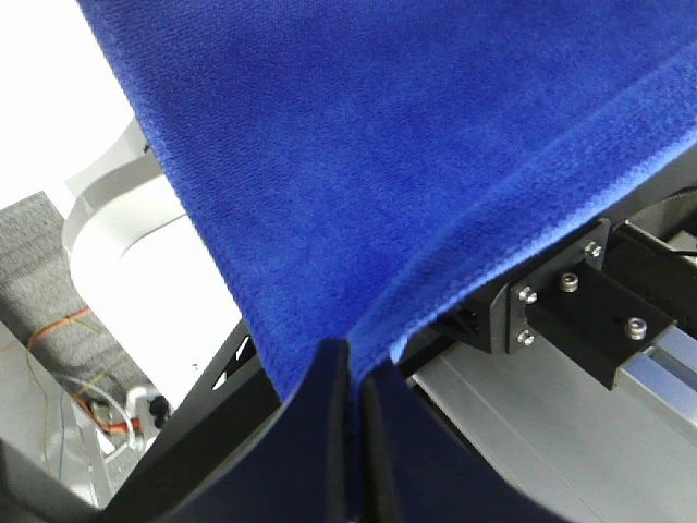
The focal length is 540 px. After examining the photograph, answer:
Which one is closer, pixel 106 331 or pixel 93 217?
pixel 93 217

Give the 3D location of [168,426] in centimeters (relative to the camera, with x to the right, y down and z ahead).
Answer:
(-9.7, 10.3, 29.5)

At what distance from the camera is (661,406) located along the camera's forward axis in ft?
0.866

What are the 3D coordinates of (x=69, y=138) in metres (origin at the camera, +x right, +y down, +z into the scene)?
(-0.088, -0.031, 0.173)

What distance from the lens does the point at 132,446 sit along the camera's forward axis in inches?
48.84

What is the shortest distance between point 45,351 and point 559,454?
103.0 centimetres

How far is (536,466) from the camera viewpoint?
1.143ft

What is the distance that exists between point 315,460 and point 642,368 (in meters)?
0.252

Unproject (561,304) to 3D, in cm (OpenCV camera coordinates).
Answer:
(11.9, 3.7, 29.9)

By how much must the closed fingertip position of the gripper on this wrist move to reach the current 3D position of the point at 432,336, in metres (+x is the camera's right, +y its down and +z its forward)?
(0.065, 0.042, 0.284)

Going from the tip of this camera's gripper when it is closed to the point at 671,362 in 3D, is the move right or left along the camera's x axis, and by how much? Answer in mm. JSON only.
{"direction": "right", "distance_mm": 163}

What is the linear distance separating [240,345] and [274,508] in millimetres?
303

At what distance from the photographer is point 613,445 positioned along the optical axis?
35.0cm

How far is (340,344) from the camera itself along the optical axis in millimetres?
113

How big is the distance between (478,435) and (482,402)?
2.4cm

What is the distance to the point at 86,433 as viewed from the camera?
3.853ft

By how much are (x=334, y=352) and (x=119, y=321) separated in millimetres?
397

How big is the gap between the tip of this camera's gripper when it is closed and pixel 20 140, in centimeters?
12.5

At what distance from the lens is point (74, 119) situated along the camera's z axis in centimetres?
17.1

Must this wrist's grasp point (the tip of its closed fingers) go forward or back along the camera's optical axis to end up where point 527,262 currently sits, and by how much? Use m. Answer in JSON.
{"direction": "forward", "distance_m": 0.176}

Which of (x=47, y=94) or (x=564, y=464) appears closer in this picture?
(x=47, y=94)

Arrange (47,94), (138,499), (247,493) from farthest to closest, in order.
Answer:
(138,499)
(47,94)
(247,493)

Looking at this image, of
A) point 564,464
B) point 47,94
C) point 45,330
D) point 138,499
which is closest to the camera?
point 47,94

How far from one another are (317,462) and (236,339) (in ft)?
0.980

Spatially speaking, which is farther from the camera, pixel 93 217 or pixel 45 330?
pixel 45 330

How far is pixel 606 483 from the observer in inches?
13.18

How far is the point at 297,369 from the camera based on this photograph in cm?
12.8
